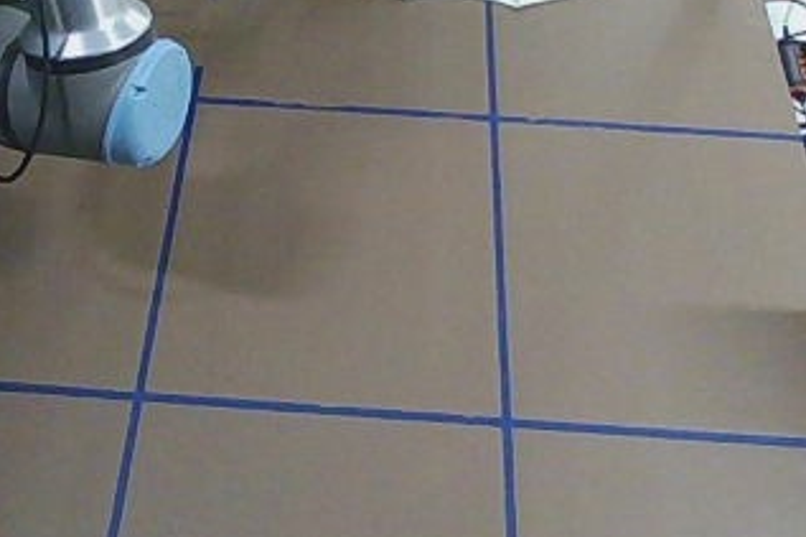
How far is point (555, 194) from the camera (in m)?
1.169
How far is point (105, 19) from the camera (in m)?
0.787
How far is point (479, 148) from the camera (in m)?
1.212
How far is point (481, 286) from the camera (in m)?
1.098
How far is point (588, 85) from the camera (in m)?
1.268
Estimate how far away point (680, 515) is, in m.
0.951
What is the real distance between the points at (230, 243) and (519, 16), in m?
0.538
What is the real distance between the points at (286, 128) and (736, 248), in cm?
57.0
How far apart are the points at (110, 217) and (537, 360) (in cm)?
53.1
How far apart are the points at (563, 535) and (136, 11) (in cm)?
65.9
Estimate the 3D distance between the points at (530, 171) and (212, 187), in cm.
40.2
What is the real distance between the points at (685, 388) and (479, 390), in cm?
22.7
